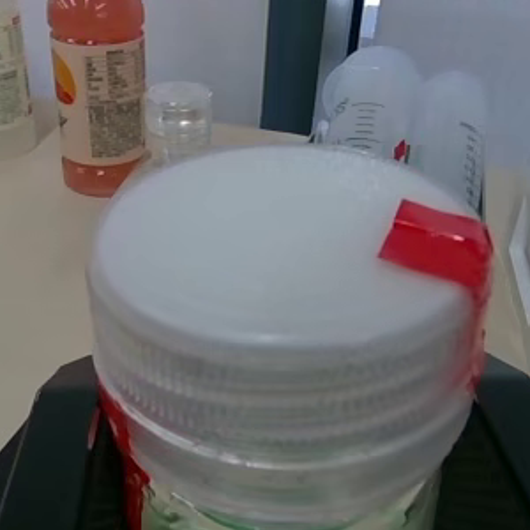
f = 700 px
- Any idea how wide the cap at pixel x=290, y=313 is in mm?
- 34 millimetres.
